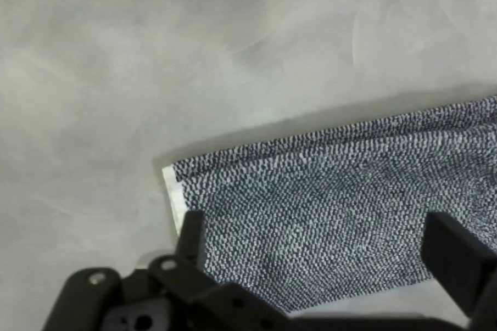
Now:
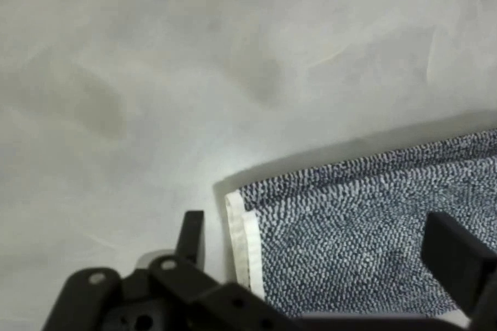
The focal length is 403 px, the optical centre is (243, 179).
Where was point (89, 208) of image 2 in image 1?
[44, 179]
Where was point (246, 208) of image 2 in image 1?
[177, 180]
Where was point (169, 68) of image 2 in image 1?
[102, 58]
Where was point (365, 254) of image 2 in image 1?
[295, 225]
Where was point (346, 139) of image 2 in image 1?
[276, 119]
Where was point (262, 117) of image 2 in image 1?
[192, 100]
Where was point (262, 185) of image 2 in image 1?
[193, 160]
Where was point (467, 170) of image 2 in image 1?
[384, 145]
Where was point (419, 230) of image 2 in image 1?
[351, 206]
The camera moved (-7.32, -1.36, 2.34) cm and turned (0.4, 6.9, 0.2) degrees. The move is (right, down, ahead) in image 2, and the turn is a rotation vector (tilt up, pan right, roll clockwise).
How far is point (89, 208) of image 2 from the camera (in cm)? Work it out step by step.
Same point in image 1: (44, 179)
Lens distortion: small
Without the rotation = (44, 179) rotated by (-0.4, -6.9, -0.2) degrees = (-21, 183)
Parallax in x = -21 - 89 = -110 px
Pixels from centre = -21 - 243 = -264 px
Depth = (focal length · move right - pixels from centre · move ahead) / parallax = (403 · (-7.32) - (-264) · 2.34) / (-110) = (-2949.96 - (-617.76)) / (-110) = -2332.2 / (-110) = 21.2 cm
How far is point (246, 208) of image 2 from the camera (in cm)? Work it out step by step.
Same point in image 1: (177, 180)
Lens distortion: small
Without the rotation = (177, 180) rotated by (-0.4, -6.9, -0.2) degrees = (126, 183)
Parallax in x = 126 - 246 = -120 px
Pixels from centre = 126 - 243 = -117 px
Depth = (focal length · move right - pixels from centre · move ahead) / parallax = (403 · (-7.32) - (-117) · 2.34) / (-120) = (-2949.96 - (-273.78)) / (-120) = -2676.18 / (-120) = 22.3 cm
